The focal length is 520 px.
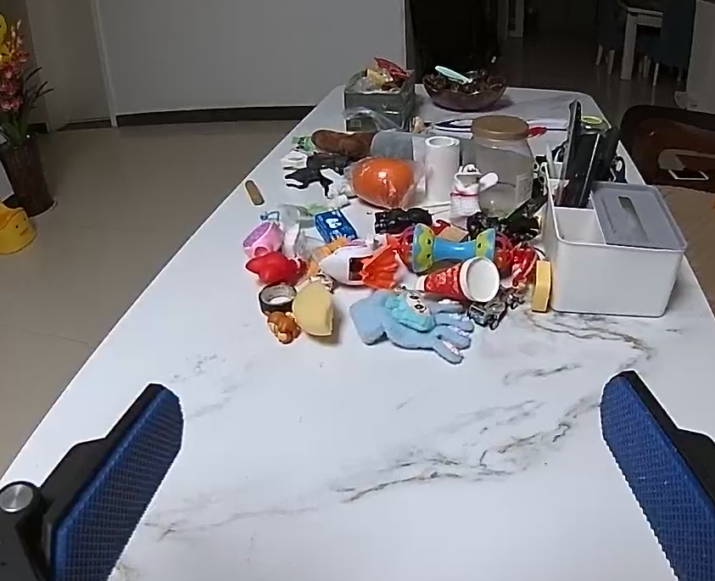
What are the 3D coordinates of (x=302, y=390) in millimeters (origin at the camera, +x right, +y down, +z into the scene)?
(-58, 105, 536)

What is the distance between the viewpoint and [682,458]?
0.268ft

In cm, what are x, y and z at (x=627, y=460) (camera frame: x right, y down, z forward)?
(6.1, 4.1, 10.4)

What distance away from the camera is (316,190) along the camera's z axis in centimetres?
90.1

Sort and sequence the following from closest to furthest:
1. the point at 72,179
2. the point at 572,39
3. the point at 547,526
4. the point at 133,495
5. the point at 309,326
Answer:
the point at 133,495
the point at 547,526
the point at 309,326
the point at 72,179
the point at 572,39

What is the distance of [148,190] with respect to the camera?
2.62m

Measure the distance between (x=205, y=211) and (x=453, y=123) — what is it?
1.55 m

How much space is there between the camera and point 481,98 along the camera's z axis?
1193mm

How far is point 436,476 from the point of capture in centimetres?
44.0

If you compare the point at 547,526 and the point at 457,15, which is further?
the point at 457,15

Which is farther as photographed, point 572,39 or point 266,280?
point 572,39

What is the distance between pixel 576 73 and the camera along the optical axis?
13.810 ft

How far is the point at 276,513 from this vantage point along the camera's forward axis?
1.377ft

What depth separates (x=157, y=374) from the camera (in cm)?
56.3

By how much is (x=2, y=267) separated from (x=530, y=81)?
4.06 metres

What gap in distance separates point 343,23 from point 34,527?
334.2 centimetres

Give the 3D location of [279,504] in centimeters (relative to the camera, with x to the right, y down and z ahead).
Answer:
(-7.0, 18.8, 42.8)

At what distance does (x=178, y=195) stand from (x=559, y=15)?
17.064 ft

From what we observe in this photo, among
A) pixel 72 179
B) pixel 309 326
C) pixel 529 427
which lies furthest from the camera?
pixel 72 179

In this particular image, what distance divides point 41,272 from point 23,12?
2647 mm

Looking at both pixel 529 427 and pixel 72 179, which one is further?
pixel 72 179

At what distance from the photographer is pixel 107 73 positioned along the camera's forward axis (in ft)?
11.04

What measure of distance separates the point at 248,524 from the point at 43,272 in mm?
2097
